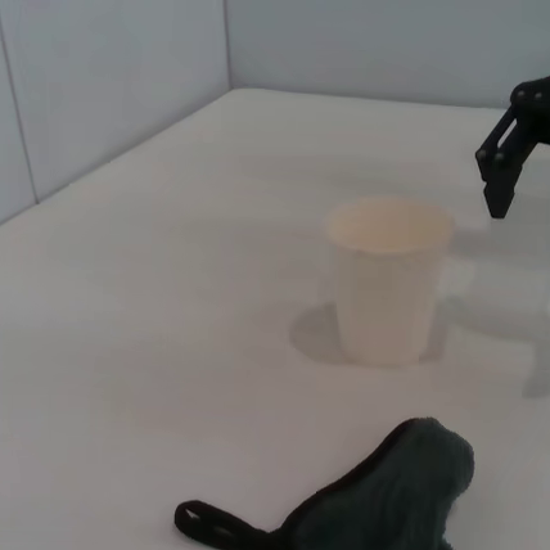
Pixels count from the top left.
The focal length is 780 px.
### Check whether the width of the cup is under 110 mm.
Yes.

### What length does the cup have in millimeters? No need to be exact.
97 mm.

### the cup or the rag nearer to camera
The rag.

